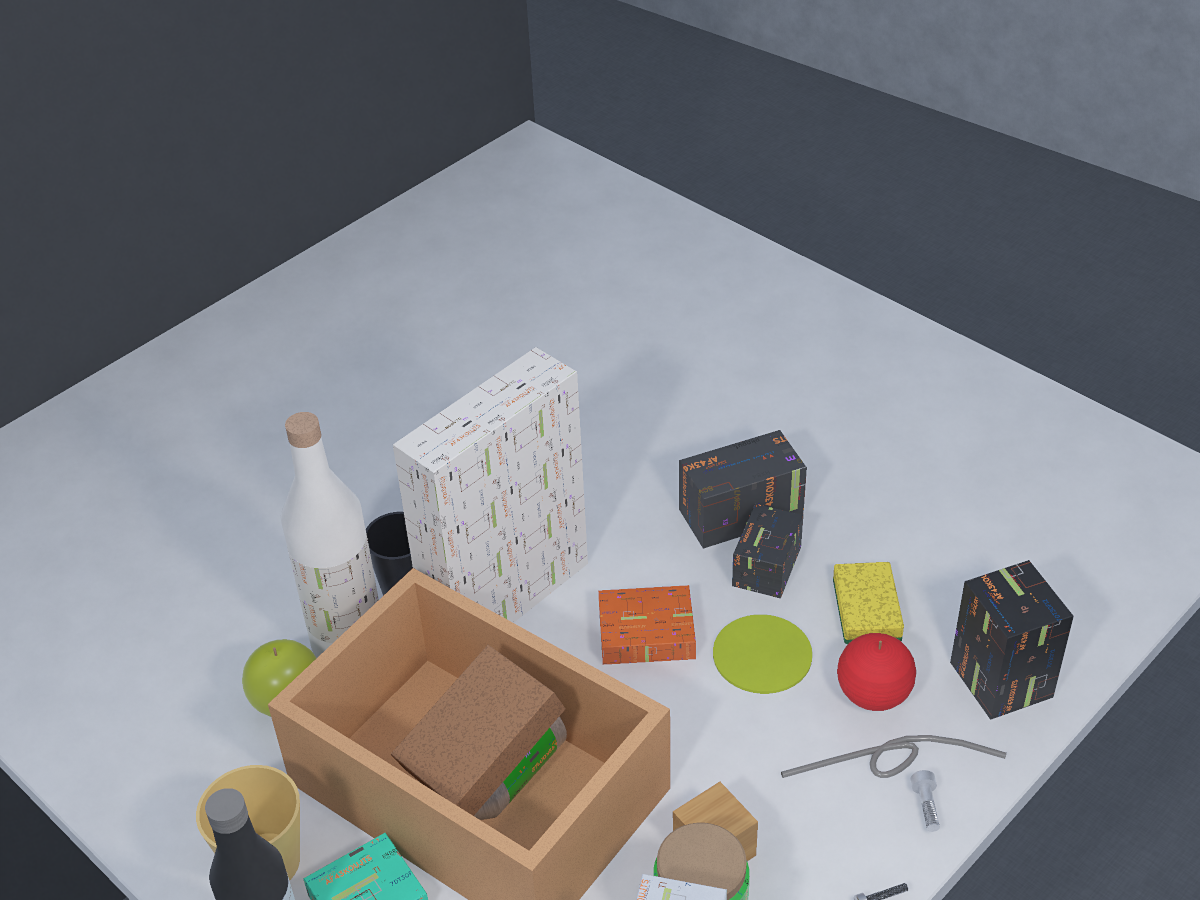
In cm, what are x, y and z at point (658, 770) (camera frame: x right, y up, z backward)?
(5.3, -29.1, -149.3)

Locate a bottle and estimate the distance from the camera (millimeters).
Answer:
(325, 539), 1528 millimeters

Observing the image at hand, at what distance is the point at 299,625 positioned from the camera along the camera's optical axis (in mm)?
1700

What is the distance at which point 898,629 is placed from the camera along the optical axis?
164.3cm

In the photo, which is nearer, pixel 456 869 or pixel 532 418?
pixel 456 869

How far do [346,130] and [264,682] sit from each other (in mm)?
848

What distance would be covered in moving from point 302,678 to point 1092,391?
2.23m

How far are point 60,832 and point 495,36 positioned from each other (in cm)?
128.1

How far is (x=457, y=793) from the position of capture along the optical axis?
142.6cm

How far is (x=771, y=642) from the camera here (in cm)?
165.7

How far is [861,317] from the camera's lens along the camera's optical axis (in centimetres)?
203.5

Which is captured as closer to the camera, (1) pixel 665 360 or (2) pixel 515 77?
(1) pixel 665 360

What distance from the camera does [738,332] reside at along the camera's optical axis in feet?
6.63

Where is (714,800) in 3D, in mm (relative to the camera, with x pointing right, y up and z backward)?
(102, -312, -1464)

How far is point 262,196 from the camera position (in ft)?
6.81

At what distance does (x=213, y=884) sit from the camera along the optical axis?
1314mm

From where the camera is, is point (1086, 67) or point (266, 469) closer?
point (266, 469)

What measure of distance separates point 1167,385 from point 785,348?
1601 mm
